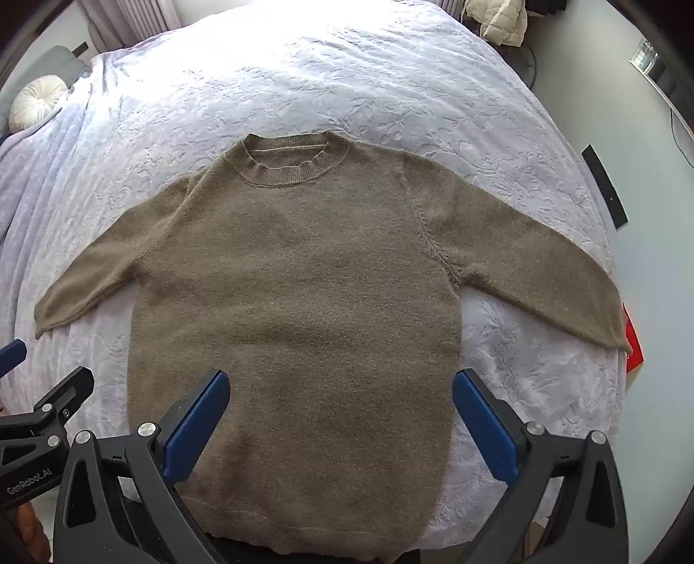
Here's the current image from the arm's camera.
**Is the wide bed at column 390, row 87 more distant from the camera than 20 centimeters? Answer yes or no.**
Yes.

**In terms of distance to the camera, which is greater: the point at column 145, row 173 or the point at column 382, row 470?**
The point at column 145, row 173.

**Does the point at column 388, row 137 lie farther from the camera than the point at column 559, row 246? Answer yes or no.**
Yes.

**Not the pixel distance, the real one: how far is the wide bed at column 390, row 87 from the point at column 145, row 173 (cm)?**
About 43.7 centimeters.

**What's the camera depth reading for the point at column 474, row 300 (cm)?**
About 23.3 centimeters.

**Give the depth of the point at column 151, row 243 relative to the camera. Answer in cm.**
About 26.4 centimeters.

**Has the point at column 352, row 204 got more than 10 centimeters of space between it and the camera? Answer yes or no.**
Yes.

